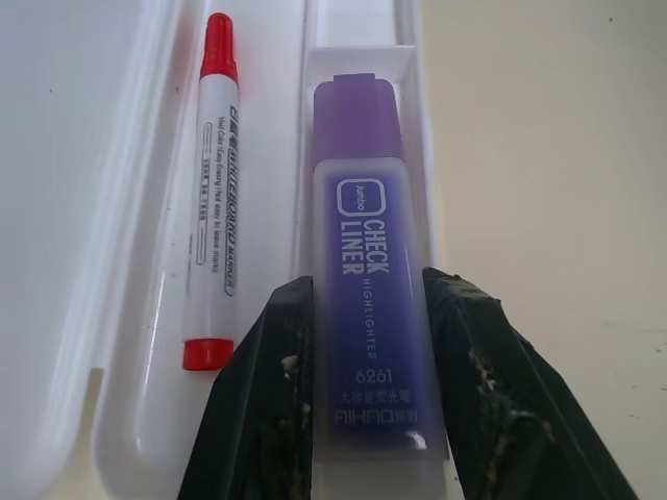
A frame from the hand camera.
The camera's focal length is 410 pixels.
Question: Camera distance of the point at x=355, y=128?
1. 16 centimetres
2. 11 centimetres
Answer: 2

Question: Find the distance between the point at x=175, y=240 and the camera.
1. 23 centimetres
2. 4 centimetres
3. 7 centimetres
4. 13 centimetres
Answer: 4

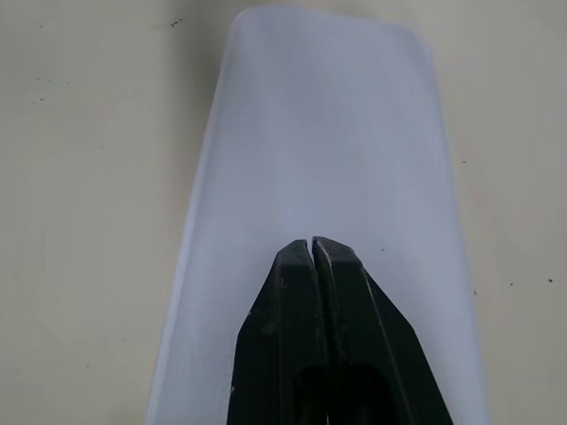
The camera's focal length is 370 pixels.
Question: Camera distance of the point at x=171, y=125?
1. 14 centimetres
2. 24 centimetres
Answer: 1

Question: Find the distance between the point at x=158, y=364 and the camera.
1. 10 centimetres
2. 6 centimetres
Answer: 1

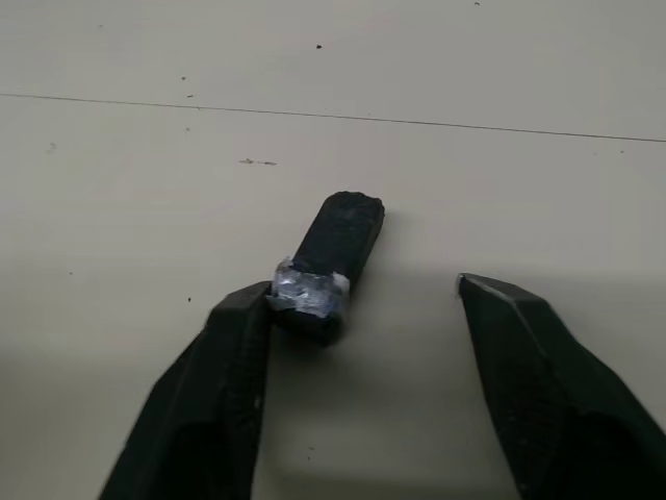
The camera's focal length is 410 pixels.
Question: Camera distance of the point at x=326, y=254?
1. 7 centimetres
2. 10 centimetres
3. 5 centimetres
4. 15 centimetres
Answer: 2

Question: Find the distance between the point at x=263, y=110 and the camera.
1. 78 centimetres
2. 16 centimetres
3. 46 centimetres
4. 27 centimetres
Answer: 2

